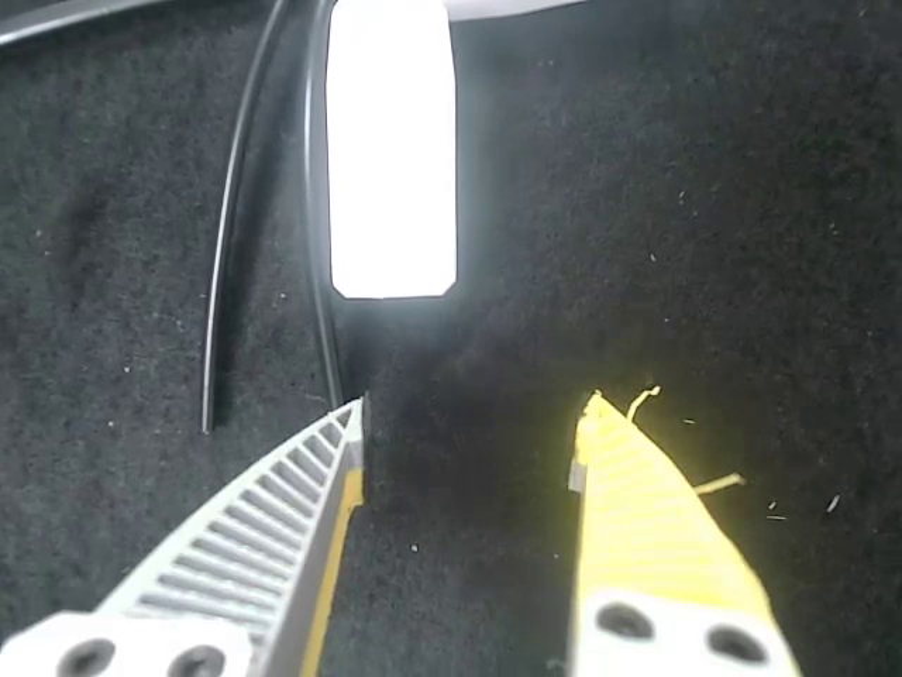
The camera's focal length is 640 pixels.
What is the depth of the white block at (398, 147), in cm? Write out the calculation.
Real span ≈ 2.1 cm
Endpoints: (327, 150), (454, 146)
Span in pixels = √((454 − 327)² + (150 − 146)²) = 127 px
Distance = focal length × real span / span in pixels = 640 × 2.1 / 127 = 10.6 cm
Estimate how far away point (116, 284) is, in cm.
13.7
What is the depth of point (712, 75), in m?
0.133
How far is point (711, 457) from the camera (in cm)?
14.1
